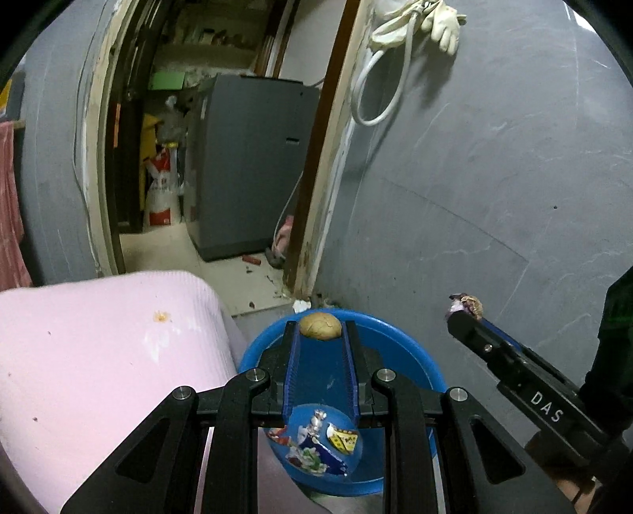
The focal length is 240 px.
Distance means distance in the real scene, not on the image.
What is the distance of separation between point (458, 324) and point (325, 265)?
0.835 metres

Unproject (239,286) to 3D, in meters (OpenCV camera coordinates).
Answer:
(-0.336, 0.086, 1.004)

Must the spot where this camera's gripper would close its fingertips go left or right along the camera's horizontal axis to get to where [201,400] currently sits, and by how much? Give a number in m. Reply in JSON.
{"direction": "left", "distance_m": 0.041}

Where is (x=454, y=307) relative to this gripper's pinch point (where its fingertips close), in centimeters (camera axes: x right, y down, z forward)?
(9.6, -0.7, 1.9)

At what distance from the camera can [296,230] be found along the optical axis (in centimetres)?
93.2

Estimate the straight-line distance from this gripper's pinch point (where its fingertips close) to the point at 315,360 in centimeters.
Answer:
30.8

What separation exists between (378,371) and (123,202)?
5.022 feet

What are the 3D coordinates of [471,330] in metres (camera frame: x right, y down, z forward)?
(0.097, 0.040, 0.128)

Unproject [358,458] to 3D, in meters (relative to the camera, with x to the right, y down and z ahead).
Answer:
(0.082, 0.391, 0.376)

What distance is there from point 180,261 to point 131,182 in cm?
58.0

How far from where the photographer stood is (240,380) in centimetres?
7.5

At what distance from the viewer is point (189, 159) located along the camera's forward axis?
3.416ft

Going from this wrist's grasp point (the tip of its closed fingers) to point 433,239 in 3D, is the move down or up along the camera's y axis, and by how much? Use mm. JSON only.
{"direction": "up", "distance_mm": 110}

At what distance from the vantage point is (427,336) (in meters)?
0.654

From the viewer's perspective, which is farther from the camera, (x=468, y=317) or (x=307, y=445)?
(x=307, y=445)

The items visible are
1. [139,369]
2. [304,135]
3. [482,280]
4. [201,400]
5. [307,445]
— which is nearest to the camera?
[201,400]

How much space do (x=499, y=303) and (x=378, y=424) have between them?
22.62 inches

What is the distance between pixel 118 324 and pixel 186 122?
1.439 meters

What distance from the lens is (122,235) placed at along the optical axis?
43.36 inches

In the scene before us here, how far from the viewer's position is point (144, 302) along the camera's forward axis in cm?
18.4

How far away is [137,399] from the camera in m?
0.109

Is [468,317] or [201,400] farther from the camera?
[468,317]

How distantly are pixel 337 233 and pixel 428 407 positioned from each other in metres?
0.847

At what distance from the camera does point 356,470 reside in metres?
0.348

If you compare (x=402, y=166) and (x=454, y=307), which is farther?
(x=402, y=166)

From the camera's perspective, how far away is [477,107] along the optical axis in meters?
0.410

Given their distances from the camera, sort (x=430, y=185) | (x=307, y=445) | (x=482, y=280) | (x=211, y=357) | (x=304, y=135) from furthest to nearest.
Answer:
(x=304, y=135)
(x=430, y=185)
(x=482, y=280)
(x=307, y=445)
(x=211, y=357)
